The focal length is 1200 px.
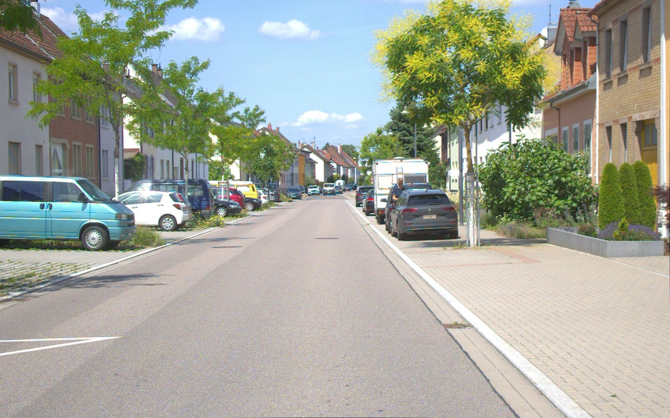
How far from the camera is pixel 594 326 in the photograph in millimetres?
12827

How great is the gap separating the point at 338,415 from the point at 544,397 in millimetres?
1706

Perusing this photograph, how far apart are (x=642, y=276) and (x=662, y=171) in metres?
10.4

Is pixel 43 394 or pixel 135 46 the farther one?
pixel 135 46

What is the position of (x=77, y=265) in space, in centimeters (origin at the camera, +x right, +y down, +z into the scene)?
(-539, 127, 2522)

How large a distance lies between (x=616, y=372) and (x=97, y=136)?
177 ft

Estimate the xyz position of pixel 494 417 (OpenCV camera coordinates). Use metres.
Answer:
(1.10, 1.43, 8.07)

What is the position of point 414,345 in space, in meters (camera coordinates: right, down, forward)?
(0.80, 1.37, 11.71)

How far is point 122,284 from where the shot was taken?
20126mm

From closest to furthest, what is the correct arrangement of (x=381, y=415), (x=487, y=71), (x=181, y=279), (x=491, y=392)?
(x=381, y=415) < (x=491, y=392) < (x=181, y=279) < (x=487, y=71)

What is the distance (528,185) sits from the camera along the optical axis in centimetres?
3748

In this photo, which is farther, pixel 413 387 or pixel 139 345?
pixel 139 345

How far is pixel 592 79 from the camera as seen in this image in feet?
131

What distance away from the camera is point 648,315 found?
13646 millimetres

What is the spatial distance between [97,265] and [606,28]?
797 inches

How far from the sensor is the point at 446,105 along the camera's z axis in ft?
91.4

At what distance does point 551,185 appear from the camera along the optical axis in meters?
38.2

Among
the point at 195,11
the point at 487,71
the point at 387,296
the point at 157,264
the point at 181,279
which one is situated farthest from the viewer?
the point at 195,11

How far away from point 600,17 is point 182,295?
77.1ft

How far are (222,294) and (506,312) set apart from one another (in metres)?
4.73

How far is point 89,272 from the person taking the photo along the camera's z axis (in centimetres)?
2332

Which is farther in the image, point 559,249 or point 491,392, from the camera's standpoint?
point 559,249

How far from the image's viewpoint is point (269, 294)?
1736cm
